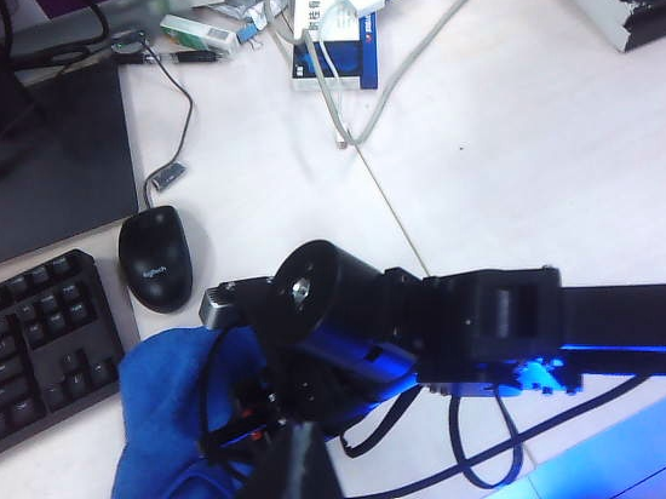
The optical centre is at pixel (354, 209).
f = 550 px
- In cm, what is the displacement from the camera's optical center to the bright blue terry rag? Use the axes x right, y down, z forward.
= (-11.3, 15.0, 32.5)
- Where is the dark mouse located with respect to the camera? Answer as x, y, z in cm, with axes x right, y down, z forward.
= (-18.5, 4.3, 50.9)
